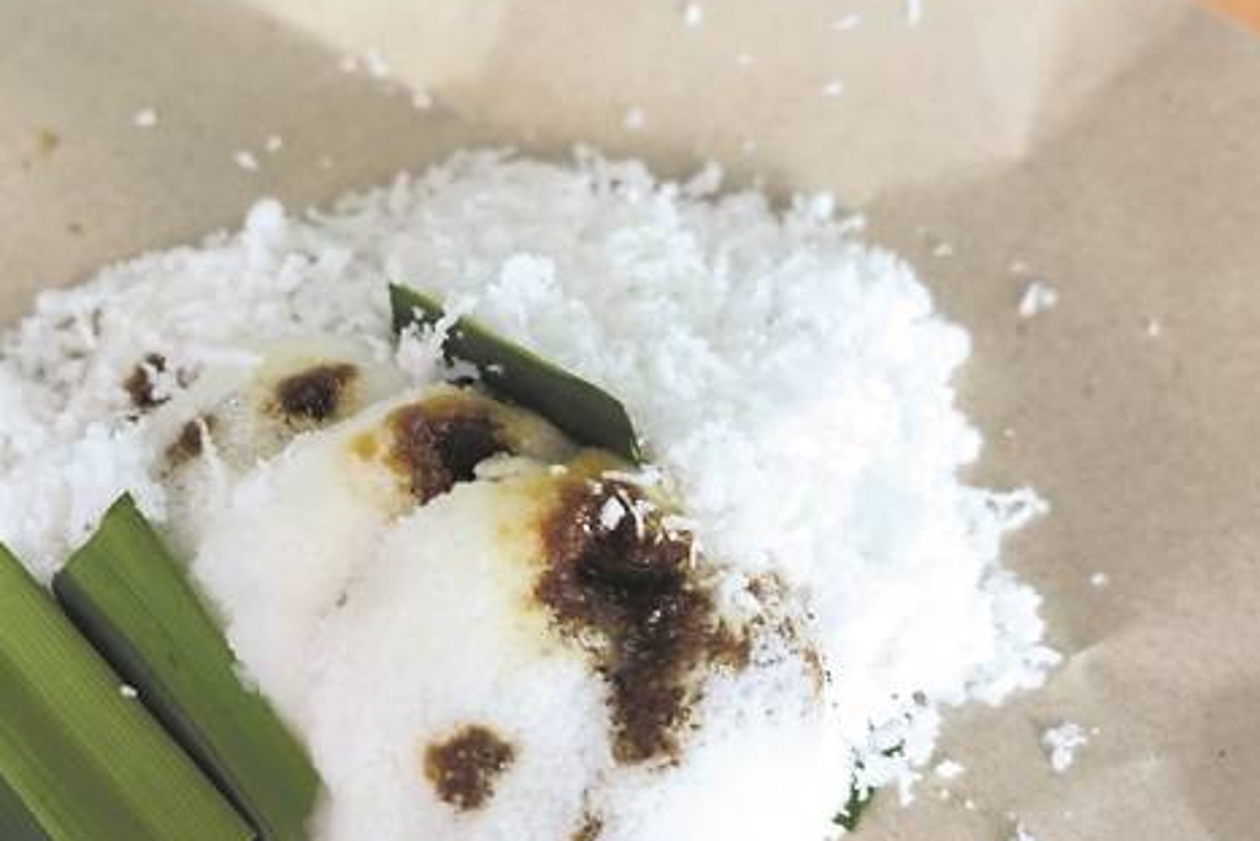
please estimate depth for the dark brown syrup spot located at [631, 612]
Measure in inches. 10.6
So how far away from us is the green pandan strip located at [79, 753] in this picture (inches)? 11.1
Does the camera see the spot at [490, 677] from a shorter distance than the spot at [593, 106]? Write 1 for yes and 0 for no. 1
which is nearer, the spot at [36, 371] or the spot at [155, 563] spot at [155, 563]
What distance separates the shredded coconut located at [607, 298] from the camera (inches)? 12.2
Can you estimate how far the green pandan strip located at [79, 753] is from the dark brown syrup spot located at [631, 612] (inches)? 2.7
